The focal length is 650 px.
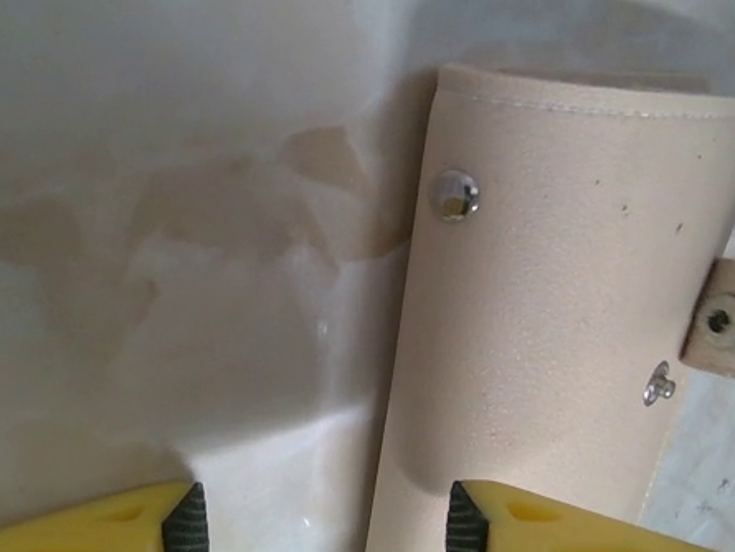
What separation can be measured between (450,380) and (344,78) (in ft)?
0.15

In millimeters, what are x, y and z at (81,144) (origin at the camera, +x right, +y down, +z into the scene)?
(-29, -13, 64)

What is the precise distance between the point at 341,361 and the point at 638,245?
4.7cm

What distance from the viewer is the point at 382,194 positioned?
9.2cm

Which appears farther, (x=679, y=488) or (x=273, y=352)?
(x=679, y=488)

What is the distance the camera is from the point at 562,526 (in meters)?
0.08

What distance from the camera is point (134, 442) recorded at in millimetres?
81

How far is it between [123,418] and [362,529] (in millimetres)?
56

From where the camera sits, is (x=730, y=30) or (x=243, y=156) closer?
(x=243, y=156)

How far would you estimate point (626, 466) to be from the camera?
129 mm

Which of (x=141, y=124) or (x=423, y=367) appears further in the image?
(x=423, y=367)

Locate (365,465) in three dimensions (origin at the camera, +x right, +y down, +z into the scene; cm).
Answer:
(0.0, 3.2, 11.1)

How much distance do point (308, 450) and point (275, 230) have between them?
3.8 centimetres

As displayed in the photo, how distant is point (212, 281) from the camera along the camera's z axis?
0.08 metres

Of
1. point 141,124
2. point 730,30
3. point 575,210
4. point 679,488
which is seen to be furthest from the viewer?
point 679,488

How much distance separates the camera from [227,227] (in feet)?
0.26

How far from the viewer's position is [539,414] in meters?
0.10

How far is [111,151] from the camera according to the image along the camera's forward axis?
67 millimetres

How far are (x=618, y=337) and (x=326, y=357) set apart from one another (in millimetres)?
47

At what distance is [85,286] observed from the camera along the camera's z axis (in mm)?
70

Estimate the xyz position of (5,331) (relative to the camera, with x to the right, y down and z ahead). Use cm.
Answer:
(-3.8, 0.6, 6.6)

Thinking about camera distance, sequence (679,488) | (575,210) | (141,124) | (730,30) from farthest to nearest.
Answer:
(679,488) > (730,30) > (575,210) > (141,124)

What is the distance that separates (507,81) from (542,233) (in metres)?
0.02
